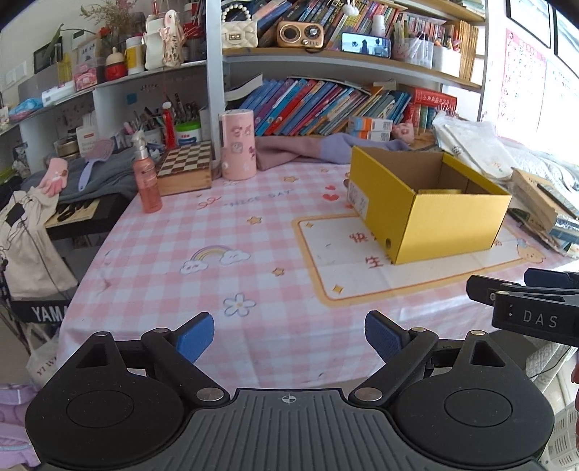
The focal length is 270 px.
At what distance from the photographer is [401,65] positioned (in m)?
0.653

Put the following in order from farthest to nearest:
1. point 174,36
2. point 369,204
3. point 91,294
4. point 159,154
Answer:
1. point 159,154
2. point 174,36
3. point 369,204
4. point 91,294

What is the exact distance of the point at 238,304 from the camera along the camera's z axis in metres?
0.328

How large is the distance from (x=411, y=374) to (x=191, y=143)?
87.3 cm

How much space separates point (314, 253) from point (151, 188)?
34.9 centimetres

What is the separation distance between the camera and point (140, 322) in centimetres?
29.5

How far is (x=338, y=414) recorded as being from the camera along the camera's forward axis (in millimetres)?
53

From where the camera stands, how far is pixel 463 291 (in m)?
0.345

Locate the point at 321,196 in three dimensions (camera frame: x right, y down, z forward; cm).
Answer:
(6.6, -11.4, 56.6)

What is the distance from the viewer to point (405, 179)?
546 mm

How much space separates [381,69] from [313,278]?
0.810 metres

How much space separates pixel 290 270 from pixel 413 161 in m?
0.373

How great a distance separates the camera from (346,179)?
0.651 metres

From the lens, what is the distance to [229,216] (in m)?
0.497

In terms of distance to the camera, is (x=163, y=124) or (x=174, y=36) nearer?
(x=174, y=36)

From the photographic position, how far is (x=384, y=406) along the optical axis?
57 mm

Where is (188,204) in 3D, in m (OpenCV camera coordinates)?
(-0.216, -0.097, 0.537)

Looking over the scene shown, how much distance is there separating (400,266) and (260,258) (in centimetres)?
21.3

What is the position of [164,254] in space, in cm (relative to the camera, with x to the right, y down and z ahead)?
(-20.4, 0.6, 40.4)

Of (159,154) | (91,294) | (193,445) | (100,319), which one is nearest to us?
(193,445)

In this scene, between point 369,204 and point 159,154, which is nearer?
point 369,204

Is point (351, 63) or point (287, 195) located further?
point (351, 63)

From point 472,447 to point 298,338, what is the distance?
11.54 inches
